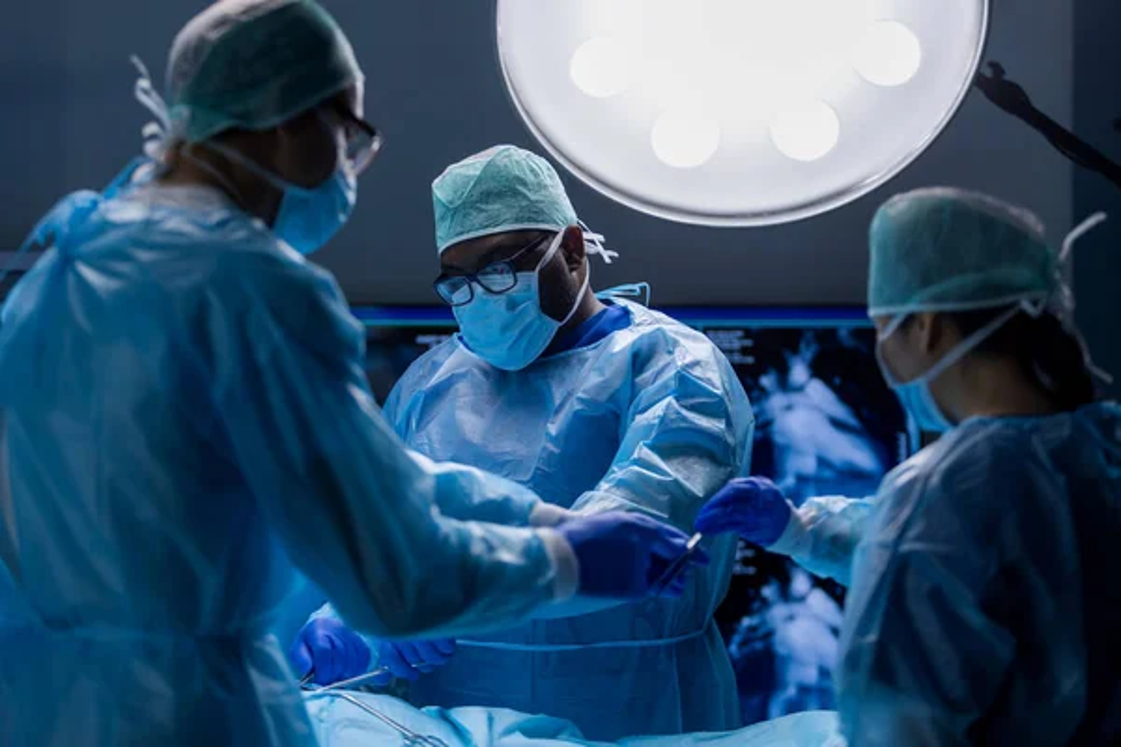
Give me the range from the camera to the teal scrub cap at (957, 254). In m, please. Approx. 1.87 m
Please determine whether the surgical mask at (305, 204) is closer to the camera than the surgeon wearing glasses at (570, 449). Yes
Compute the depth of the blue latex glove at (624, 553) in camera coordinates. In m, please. Approx. 1.95 m
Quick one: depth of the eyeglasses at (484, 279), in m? Approx. 2.45 m
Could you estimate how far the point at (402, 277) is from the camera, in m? Approx. 3.37 m
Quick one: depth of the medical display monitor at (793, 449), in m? Approx. 3.17 m
